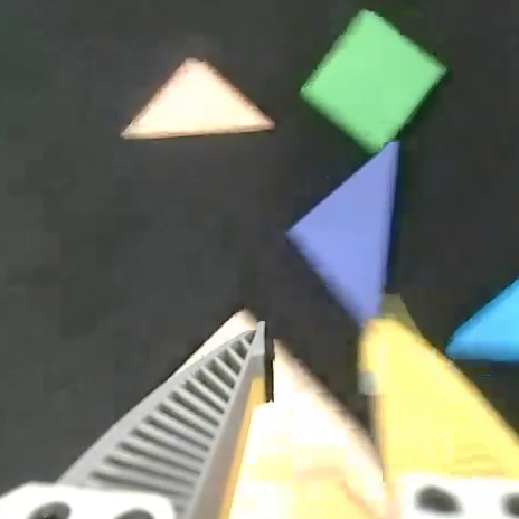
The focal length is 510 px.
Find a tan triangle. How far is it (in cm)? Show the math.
Position in the image: (194, 105)
Endpoints: (193, 58), (198, 134)
Apparent size = sqrt((198 - 193)**2 + (134 - 58)**2) = 76 px
Actual size ~ 2.8 cm
Depth = focal length * actual size / apparent size = 510 * 2.8 / 76 = 18.8 cm
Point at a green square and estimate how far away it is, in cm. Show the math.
Position in the image: (373, 77)
Endpoints: (338, 128), (406, 37)
Apparent size = sqrt((406 - 338)**2 + (128 - 37)**2) = 114 px
Actual size ~ 3.7 cm
Depth = focal length * actual size / apparent size = 510 * 3.7 / 114 = 16.6 cm
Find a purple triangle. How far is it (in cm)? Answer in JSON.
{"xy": [350, 234], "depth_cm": 17.9}
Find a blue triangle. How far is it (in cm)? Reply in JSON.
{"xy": [512, 330], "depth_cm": 18.0}
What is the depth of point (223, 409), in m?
0.095
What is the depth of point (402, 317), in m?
0.181
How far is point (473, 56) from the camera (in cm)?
17.8
